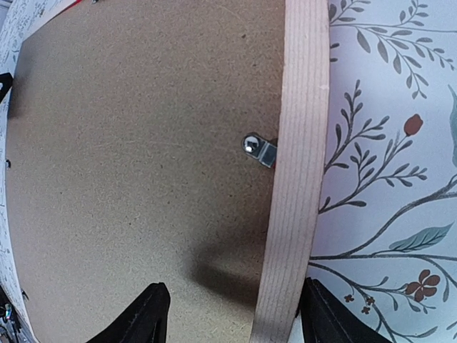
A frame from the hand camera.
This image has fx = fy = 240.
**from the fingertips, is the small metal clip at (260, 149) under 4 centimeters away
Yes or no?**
no

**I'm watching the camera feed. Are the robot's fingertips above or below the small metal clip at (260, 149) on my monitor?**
below

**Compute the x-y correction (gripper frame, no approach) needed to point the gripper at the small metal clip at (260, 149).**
right 1.1 centimeters / up 5.3 centimeters

